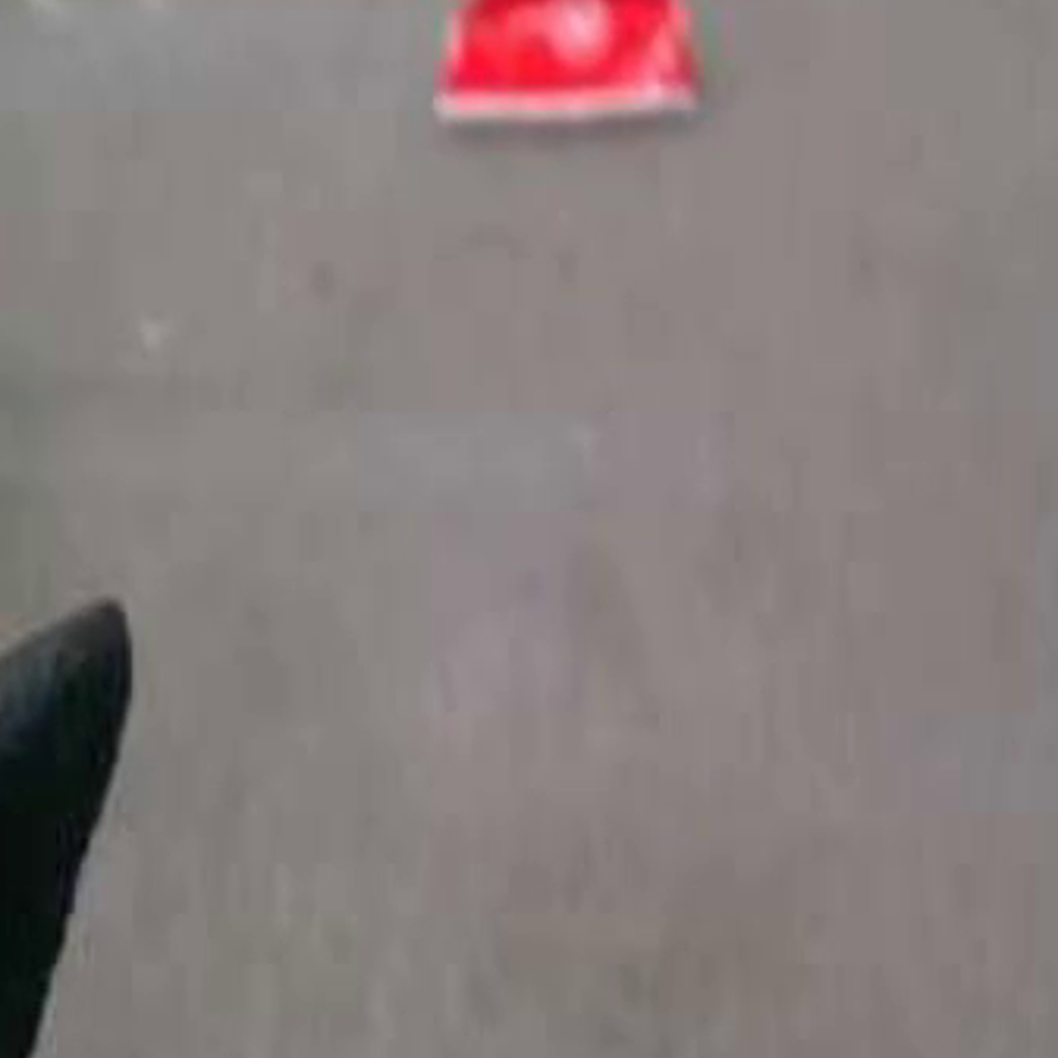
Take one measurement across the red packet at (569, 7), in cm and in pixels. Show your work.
Physical span ≈ 14.4 cm
Opposite edges: (463, 7), (685, 7)
Span in the image = 685 - 463 = 222 px
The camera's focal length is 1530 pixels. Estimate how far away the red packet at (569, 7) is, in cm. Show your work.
Distance = focal length × physical span / span in the image = 1530 × 14.4 / 222 = 99.2 cm
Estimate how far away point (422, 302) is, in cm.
84.0
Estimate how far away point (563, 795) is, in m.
0.607
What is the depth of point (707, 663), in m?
0.648
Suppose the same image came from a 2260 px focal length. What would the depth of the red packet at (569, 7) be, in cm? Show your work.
Distance = focal length × physical span / span in the image = 2260 × 14.4 / 222 = 146.6 cm
